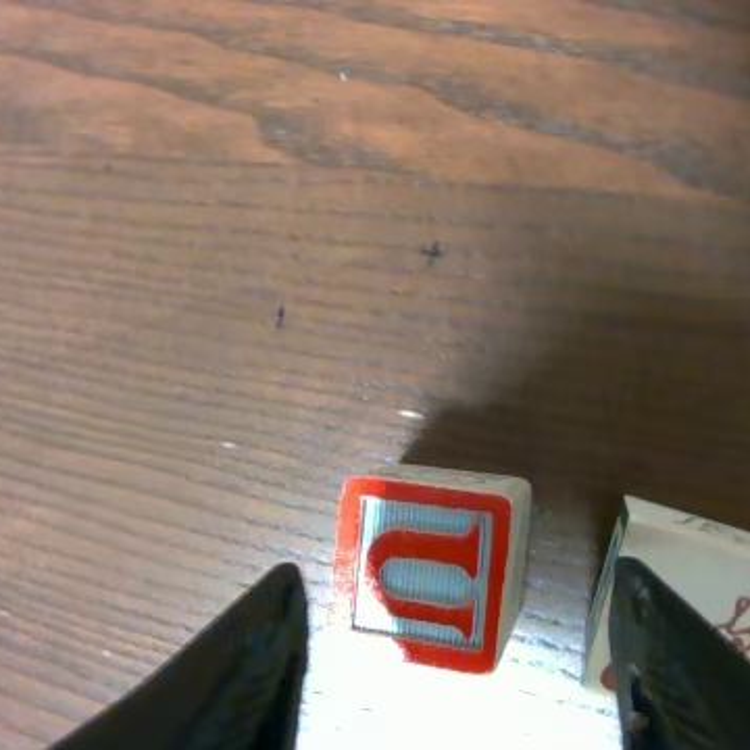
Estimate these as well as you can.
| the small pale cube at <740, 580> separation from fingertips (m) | 0.045 |
